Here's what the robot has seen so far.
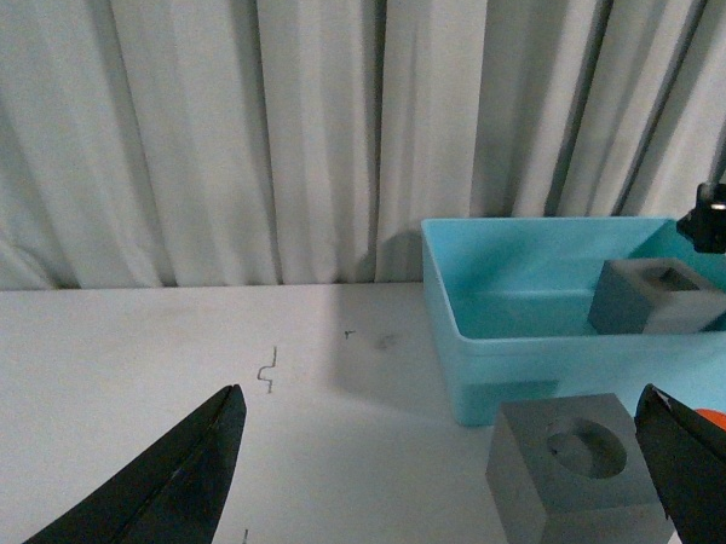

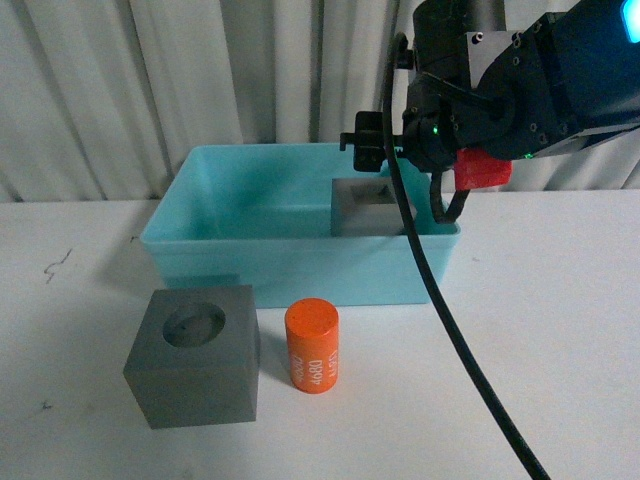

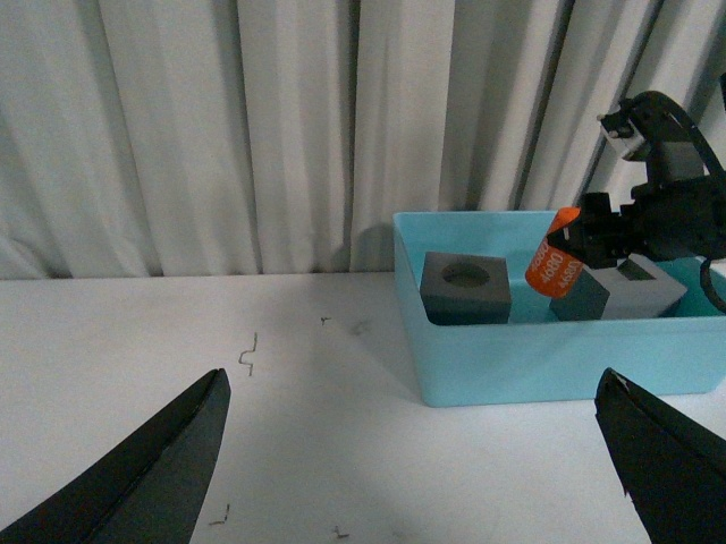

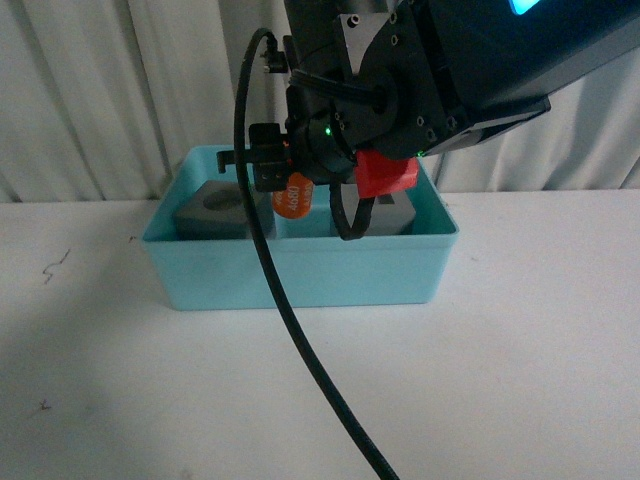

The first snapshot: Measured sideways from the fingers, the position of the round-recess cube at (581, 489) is 10.4 cm to the right.
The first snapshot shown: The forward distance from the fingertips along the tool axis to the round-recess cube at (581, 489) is 10.6 cm.
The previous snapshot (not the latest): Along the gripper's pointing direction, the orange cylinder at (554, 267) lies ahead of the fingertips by 26.4 cm.
